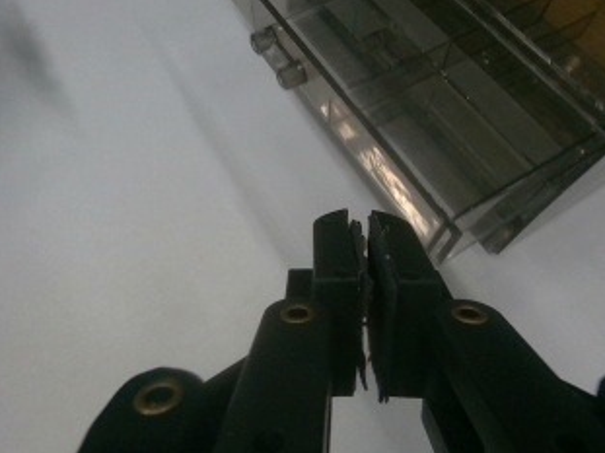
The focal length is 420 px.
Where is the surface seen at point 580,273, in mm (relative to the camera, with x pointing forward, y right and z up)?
(234, 158, -27)

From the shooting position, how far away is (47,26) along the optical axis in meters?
0.317

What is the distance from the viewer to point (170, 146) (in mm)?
271

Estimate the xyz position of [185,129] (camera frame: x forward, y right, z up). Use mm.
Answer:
(277, -76, 63)

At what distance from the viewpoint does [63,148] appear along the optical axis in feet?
0.886

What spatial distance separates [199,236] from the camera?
9.60 inches

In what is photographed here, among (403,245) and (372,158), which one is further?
(372,158)

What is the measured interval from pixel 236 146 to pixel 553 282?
20.4cm

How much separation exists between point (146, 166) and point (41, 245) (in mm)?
73

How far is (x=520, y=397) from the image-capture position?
5.4 cm

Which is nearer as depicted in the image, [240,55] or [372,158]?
[372,158]

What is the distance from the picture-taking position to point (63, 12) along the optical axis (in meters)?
0.324

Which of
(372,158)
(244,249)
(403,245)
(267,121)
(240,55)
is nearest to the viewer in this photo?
(403,245)

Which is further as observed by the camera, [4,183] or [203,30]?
[203,30]

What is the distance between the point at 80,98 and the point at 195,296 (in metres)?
0.165

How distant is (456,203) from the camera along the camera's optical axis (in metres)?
0.245

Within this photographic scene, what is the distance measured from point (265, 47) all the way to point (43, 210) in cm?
16.3

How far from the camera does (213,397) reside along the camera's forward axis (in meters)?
0.063

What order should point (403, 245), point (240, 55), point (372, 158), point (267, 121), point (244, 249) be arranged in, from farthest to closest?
point (240, 55) > point (267, 121) > point (244, 249) > point (372, 158) > point (403, 245)

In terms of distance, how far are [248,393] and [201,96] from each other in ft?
0.870

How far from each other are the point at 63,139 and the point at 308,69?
181 millimetres

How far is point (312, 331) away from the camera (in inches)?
2.71

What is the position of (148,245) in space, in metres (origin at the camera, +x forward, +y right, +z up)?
(0.241, -0.086, -0.011)
